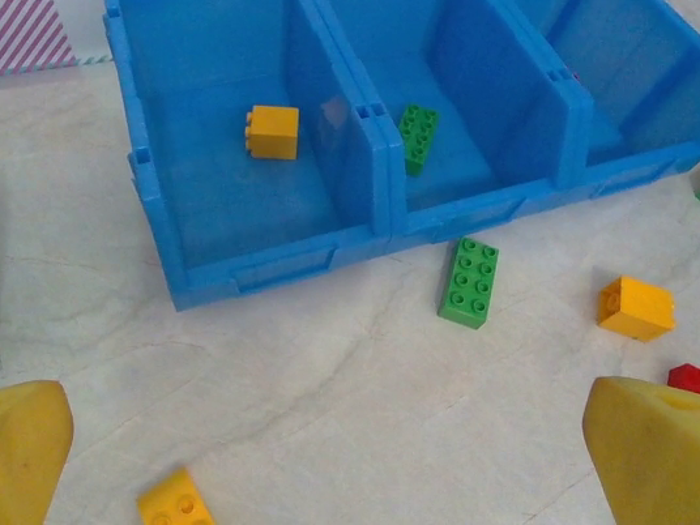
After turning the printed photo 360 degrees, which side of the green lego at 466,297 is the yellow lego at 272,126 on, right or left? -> left
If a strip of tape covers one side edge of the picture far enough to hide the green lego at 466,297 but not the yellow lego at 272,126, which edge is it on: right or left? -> right
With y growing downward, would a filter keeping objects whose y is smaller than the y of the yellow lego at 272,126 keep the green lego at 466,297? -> no
